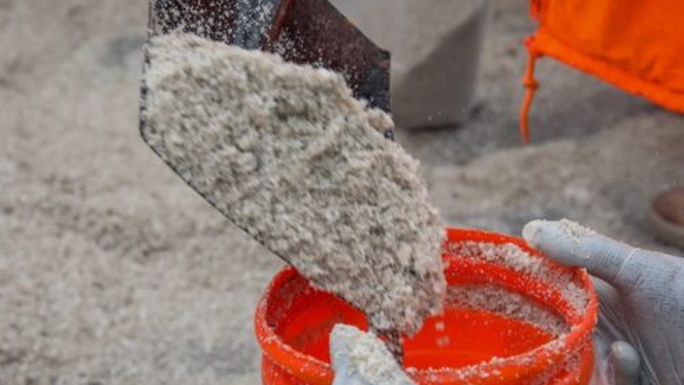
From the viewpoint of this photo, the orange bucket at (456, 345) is 1.49 m away.
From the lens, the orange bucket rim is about 1.21 m away.
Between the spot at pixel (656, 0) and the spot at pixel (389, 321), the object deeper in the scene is the spot at pixel (656, 0).
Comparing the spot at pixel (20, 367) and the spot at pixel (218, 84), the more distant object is the spot at pixel (20, 367).
